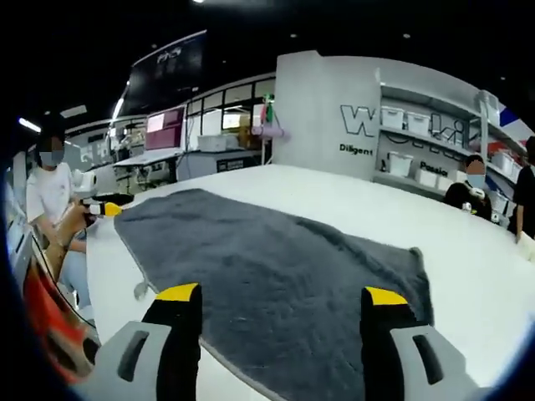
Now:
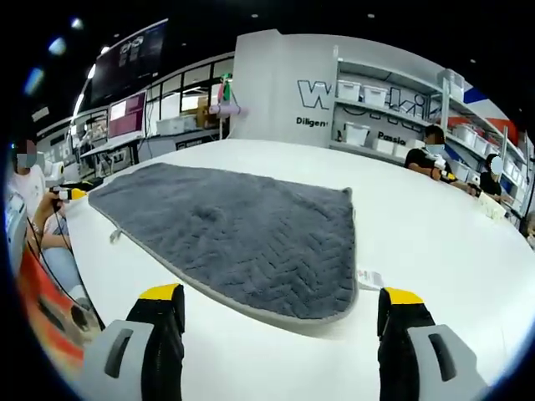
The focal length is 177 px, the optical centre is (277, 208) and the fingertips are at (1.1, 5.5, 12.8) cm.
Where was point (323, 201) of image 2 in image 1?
[395, 268]
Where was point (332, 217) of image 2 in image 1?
[409, 293]
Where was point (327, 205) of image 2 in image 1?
[402, 275]
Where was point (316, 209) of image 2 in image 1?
[395, 281]
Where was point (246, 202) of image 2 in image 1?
[308, 262]
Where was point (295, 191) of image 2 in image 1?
[369, 253]
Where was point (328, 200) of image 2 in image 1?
[399, 267]
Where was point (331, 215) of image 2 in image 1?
[408, 289]
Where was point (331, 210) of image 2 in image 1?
[407, 283]
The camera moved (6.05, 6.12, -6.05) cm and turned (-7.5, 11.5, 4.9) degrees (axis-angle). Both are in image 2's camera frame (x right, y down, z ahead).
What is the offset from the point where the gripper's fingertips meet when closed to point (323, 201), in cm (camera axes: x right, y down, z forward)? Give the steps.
Same point in image 1: (395, 268)
Lens distortion: too large to triangulate
Estimated depth ~ 33.1 cm
Right of the camera ~ 8.9 cm
Down from the camera ~ -1.3 cm
Offset = (right, down, depth) - fingertips = (8.9, -1.3, 33.1) - (1.1, 5.5, 12.8) = (7.8, -6.8, 20.3) cm
Would closing now pinch that exact spot? no
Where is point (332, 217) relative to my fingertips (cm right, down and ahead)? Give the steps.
Same point in image 1: (409, 293)
Lens distortion: too large to triangulate
Estimated depth ~ 28.3 cm
Right of the camera ~ 9.1 cm
Down from the camera ~ 1.5 cm
Offset = (right, down, depth) - fingertips = (9.1, 1.5, 28.3) - (1.1, 5.5, 12.8) = (8.0, -4.0, 15.5) cm
Would closing now pinch that exact spot? no
